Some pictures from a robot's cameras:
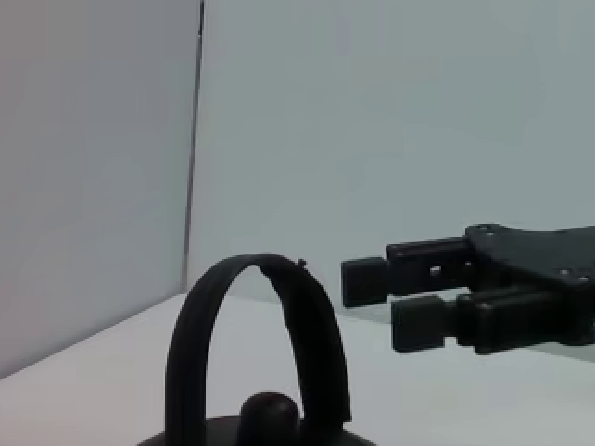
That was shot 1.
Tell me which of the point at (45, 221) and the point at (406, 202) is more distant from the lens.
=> the point at (406, 202)
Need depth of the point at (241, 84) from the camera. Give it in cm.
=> 86.4 cm
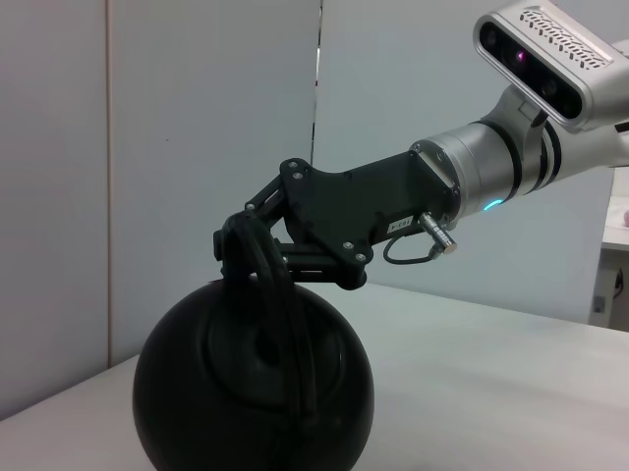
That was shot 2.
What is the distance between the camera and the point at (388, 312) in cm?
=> 75.5 cm
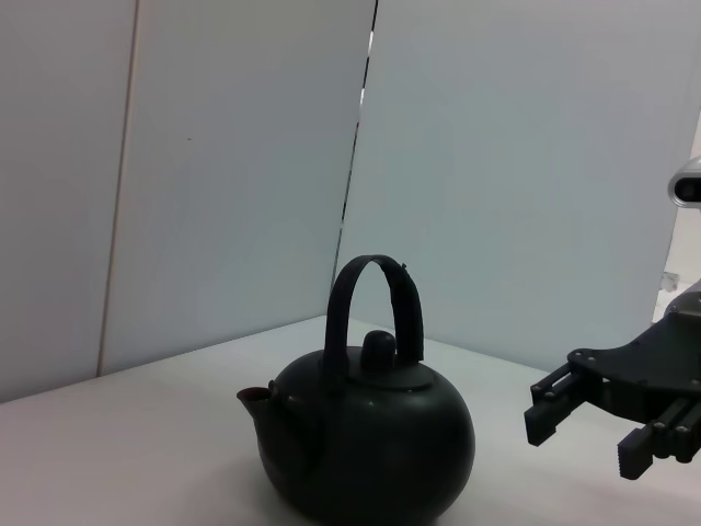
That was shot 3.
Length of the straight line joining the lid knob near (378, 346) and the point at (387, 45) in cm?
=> 57.8 cm
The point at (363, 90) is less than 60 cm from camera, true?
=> no
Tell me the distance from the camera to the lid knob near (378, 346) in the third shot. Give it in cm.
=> 40.6 cm
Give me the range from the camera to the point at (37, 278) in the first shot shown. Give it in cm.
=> 71.8 cm
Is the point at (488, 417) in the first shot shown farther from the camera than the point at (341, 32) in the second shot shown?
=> no
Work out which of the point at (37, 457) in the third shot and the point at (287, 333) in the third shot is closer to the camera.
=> the point at (37, 457) in the third shot
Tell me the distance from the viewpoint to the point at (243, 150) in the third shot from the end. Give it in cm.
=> 87.4 cm
